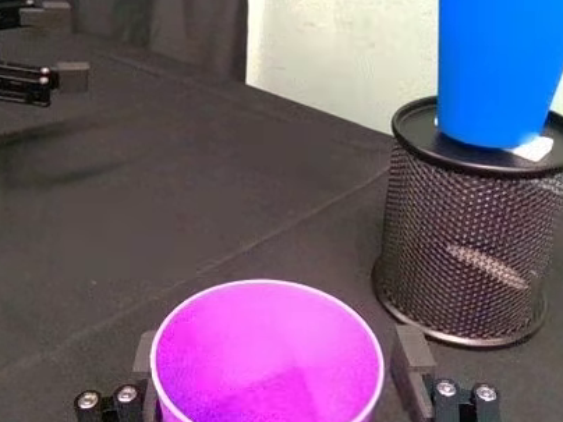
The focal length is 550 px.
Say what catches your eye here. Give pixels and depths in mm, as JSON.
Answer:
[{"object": "purple cup", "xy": [265, 369], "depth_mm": 171}, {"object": "blue cup", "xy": [517, 43], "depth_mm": 210}]

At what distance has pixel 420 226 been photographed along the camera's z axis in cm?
25.8

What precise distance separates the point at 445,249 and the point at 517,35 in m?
0.096

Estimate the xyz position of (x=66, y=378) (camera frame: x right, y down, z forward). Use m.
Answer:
(-0.096, 0.075, 0.244)

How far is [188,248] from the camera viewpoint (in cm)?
33.8

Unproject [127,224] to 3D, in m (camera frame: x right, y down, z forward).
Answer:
(-0.101, 0.009, 0.356)

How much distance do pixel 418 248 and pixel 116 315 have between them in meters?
0.154

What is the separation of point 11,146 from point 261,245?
25.3 cm

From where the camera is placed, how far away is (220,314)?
16.2 cm

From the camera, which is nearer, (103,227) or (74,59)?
(103,227)

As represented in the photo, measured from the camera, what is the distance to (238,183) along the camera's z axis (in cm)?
41.4

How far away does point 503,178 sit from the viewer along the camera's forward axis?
227mm

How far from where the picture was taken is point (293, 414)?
175 millimetres

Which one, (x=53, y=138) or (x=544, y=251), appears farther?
(x=53, y=138)

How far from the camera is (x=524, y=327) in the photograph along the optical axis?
0.915 feet

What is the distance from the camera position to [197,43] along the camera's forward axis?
0.919 metres

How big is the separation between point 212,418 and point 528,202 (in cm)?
15.3
